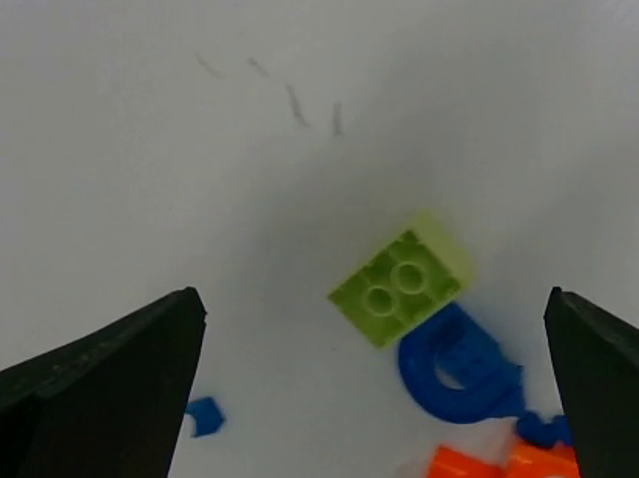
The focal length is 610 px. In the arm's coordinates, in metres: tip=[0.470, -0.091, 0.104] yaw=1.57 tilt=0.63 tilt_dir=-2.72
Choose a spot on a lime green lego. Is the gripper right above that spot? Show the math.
Lime green lego: at (422, 269)
Spot straight below the gripper: (448, 211)
Offset right in the image: about -0.005 m
Offset up in the image: about -0.017 m
Image right, in the arm's axes = (cos(yaw), sin(yaw)) = (cos(1.57), sin(1.57)) = (0.001, 1.000)
Image up, in the arm's axes = (-sin(yaw), cos(yaw)) = (-1.000, 0.001)
Move = offset right * image right + offset up * image up = -0.005 * (0.001, 1.000) + (-0.017) * (-1.000, 0.001) = (0.017, -0.005) m
Target = tip + move = (0.470, -0.091) + (0.017, -0.005) = (0.487, -0.096) m
Length of the move = sqrt(0.017^2 + (-0.005)^2) = 0.018 m
Lined up (within 0.02 m)? 0.018 < 0.02, so yes
